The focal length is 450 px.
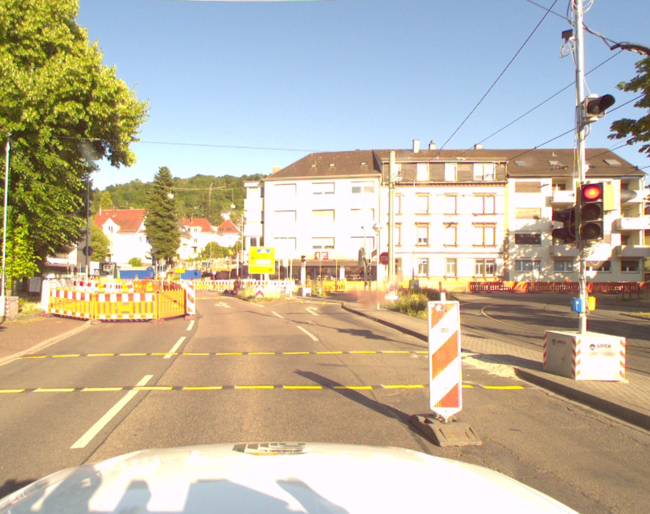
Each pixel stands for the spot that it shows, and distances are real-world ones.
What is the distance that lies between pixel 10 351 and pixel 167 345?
3324 millimetres

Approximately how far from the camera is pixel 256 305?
23.1 m

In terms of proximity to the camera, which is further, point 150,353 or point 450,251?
point 450,251

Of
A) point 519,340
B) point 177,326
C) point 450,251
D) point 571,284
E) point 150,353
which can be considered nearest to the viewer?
point 150,353

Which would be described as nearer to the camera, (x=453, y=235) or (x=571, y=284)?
(x=571, y=284)

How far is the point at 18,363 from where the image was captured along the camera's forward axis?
7489 millimetres

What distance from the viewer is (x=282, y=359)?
322 inches

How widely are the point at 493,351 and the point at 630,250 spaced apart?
49299mm

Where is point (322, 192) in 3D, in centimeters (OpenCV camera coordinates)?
(-66, -695, 4973)

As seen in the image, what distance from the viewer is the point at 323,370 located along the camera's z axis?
23.3ft

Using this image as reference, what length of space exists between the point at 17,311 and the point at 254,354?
10597 millimetres

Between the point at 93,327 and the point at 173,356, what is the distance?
6536mm

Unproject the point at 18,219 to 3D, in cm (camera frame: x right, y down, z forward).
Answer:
(-1147, -138, 1526)

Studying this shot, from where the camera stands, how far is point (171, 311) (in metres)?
15.3

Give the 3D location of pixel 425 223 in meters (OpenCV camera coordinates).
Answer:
(10.17, -3.48, 49.36)

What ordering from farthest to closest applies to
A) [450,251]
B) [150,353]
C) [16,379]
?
[450,251] > [150,353] > [16,379]

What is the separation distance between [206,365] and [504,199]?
48.1 metres

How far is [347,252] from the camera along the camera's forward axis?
48967mm

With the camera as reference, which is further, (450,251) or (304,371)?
(450,251)

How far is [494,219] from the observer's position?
5006cm

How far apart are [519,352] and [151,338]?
818 centimetres

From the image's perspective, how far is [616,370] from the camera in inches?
313

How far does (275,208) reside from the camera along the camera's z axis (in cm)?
4976
